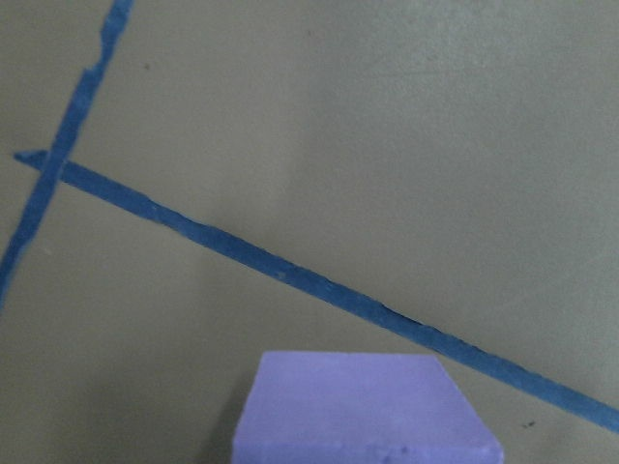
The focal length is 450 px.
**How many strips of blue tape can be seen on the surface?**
Two strips of blue tape can be seen.

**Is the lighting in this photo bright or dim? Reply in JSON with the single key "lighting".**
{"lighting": "dim"}

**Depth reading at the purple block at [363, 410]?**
12.0 centimeters

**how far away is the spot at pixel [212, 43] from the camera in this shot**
19.9 centimeters

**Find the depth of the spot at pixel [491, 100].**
19.8 centimeters

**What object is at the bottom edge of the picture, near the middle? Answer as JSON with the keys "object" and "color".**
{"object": "block", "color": "purple"}

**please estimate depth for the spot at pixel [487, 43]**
19.7 centimeters

